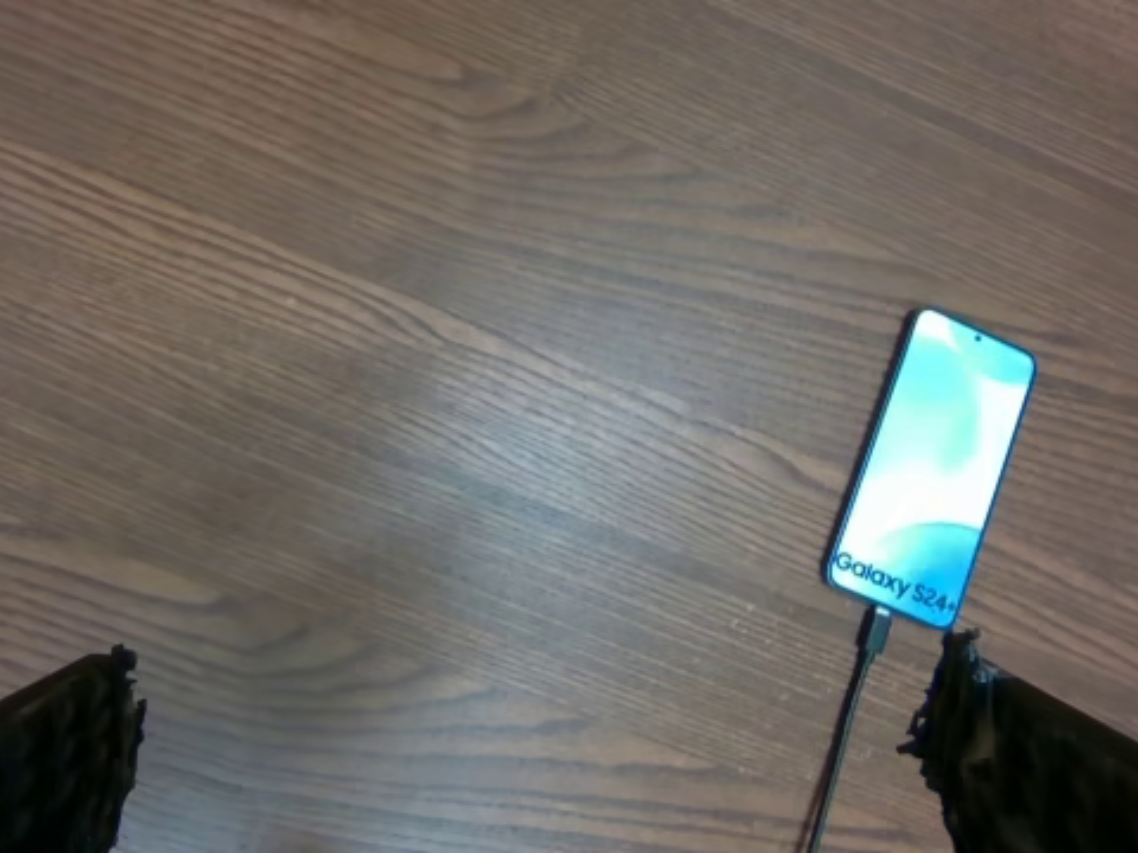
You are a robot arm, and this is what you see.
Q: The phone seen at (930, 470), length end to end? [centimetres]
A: I'd put the phone seen at (930, 470) at 15.6cm.
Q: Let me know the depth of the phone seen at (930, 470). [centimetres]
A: Roughly 39.9cm from the viewpoint.
